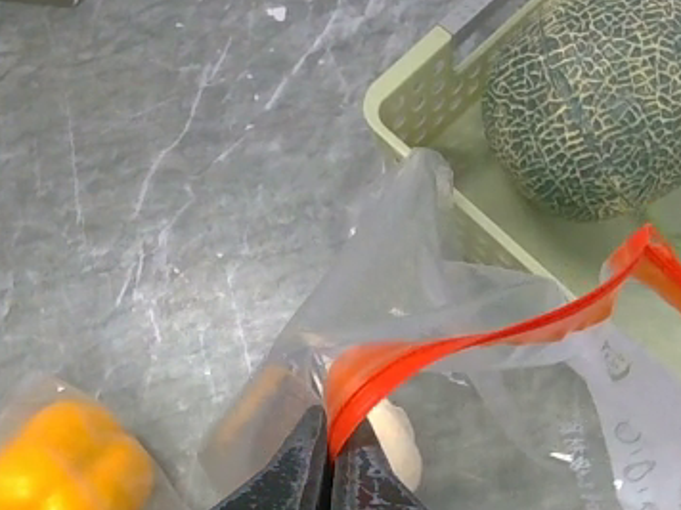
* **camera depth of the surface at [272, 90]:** 478 mm
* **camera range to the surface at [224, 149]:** 466 mm
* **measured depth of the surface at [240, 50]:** 490 mm
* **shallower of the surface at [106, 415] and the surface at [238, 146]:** the surface at [106, 415]
